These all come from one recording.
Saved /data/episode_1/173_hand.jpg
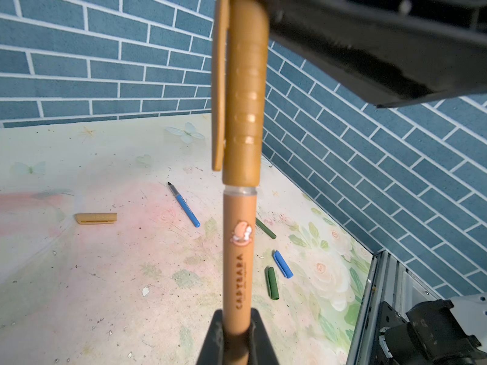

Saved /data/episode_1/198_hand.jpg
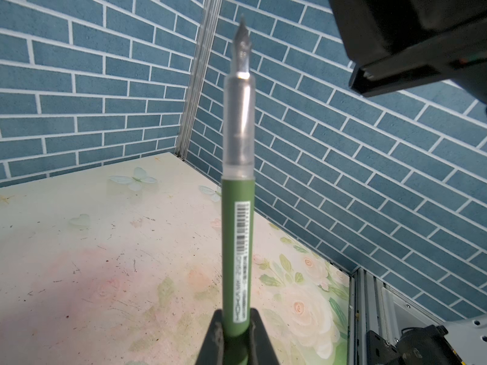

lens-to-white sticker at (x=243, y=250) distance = 7.1 cm.
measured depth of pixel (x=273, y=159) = 66.6 cm.
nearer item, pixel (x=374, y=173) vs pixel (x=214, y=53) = Pixel (x=374, y=173).
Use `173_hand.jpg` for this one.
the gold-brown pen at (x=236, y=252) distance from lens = 6.3 cm.
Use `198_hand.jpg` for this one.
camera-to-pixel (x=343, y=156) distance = 57.6 cm.
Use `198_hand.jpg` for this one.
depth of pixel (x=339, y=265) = 65.8 cm.
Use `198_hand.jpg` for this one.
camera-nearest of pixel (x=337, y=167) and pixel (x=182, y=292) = Pixel (x=182, y=292).
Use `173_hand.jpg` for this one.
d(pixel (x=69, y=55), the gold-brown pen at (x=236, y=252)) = 52.6 cm.
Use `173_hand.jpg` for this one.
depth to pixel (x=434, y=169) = 54.1 cm.
